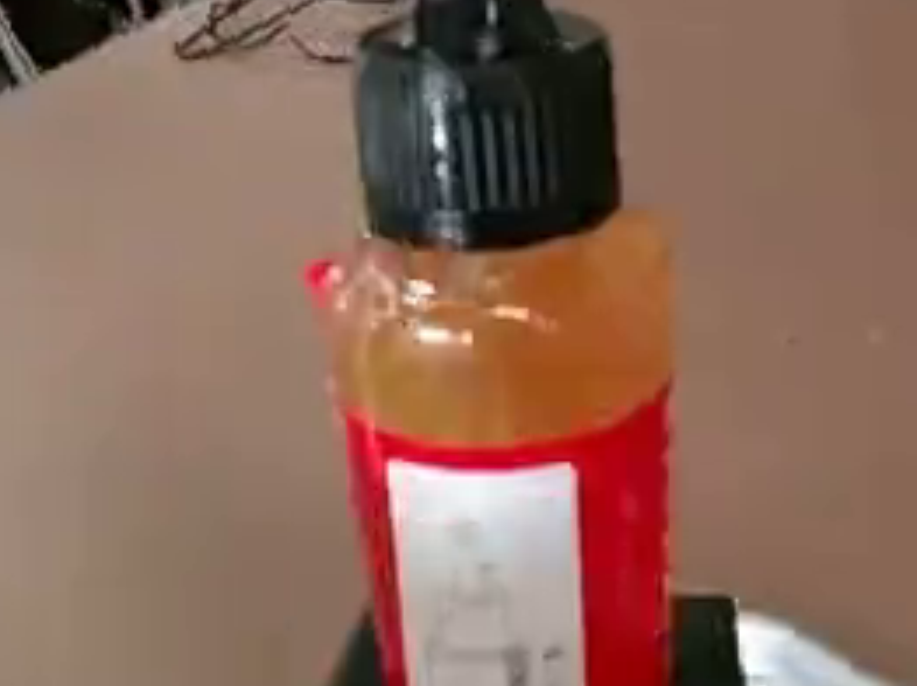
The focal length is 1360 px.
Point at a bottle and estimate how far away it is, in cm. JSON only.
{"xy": [498, 320], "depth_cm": 10.6}
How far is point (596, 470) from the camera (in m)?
0.11
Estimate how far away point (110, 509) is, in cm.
51.5
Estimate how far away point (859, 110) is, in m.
0.61
